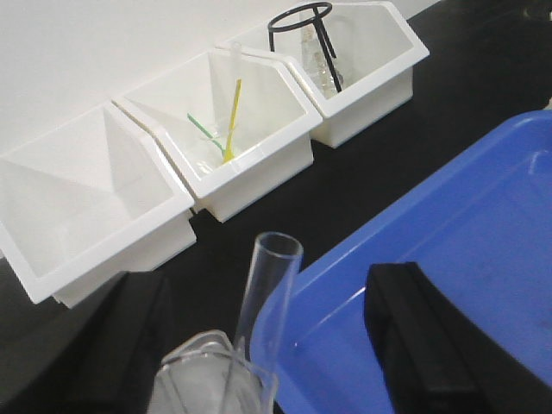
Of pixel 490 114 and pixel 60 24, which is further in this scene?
pixel 60 24

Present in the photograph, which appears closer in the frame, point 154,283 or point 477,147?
point 154,283

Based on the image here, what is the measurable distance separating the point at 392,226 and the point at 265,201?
0.543ft

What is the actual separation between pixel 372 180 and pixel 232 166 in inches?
5.54

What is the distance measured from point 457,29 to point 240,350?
650 mm

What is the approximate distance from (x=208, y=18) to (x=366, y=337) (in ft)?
1.534

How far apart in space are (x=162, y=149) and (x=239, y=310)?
0.551 feet

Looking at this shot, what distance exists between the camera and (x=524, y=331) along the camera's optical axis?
256mm

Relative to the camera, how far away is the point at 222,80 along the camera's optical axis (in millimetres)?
550

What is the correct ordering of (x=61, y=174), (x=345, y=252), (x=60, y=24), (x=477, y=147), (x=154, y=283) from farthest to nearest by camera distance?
(x=61, y=174) → (x=60, y=24) → (x=477, y=147) → (x=345, y=252) → (x=154, y=283)

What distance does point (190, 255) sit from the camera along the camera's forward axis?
0.423 metres

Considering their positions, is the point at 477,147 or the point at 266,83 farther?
the point at 266,83

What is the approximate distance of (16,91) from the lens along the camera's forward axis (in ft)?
1.611

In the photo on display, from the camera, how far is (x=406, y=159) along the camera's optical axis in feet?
1.424

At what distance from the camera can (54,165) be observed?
52.5 cm

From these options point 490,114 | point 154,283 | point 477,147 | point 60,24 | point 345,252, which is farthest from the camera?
point 60,24

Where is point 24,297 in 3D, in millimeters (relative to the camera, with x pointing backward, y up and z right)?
(-457, -117, -257)

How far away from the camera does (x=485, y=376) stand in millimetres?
69

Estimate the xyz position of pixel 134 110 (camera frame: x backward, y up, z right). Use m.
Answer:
(-0.480, 0.088, -0.148)

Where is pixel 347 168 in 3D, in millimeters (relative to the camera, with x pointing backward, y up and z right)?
(-454, 21, 89)

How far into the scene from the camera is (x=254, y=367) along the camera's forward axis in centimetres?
17.6

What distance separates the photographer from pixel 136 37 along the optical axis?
0.540 meters

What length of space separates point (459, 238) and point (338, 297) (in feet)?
0.344
